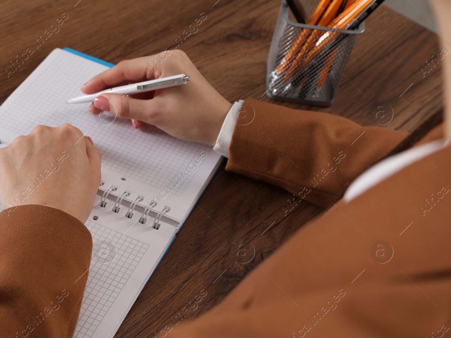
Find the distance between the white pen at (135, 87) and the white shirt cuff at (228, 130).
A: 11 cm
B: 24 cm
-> A
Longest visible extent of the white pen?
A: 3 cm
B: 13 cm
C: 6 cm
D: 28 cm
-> B
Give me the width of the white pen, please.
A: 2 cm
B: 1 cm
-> B
